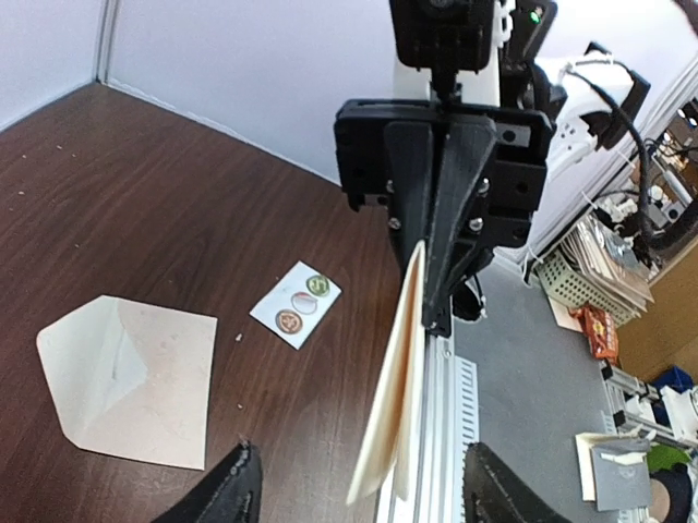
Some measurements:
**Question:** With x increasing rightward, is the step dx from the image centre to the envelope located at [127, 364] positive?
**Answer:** no

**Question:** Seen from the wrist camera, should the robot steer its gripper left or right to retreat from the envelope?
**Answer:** right

